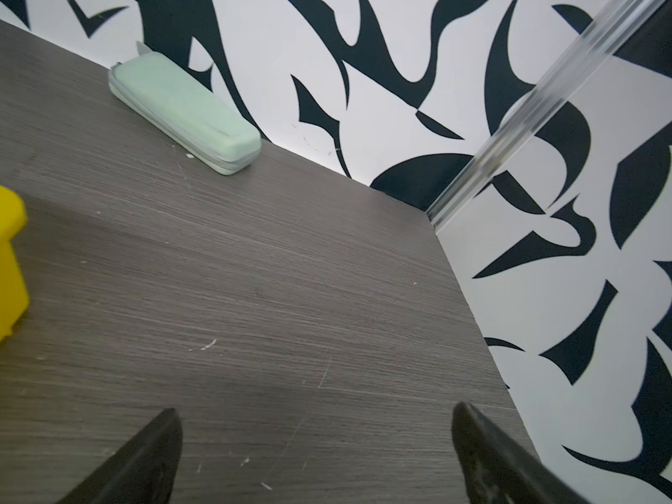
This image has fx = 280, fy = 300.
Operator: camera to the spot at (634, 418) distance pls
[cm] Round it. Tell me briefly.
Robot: Looks like 29 centimetres.
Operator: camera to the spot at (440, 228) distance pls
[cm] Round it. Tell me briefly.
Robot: Looks like 57 centimetres.
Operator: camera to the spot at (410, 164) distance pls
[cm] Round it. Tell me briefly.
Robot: Looks like 50 centimetres.
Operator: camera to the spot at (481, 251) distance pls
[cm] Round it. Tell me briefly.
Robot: Looks like 49 centimetres.
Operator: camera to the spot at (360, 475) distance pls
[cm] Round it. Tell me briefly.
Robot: Looks like 19 centimetres.
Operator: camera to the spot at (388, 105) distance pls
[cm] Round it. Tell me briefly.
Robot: Looks like 43 centimetres.
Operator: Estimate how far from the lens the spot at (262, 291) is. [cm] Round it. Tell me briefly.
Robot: Estimated at 24 centimetres.
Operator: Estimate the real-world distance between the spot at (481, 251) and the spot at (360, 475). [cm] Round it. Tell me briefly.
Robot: They're about 40 centimetres apart.
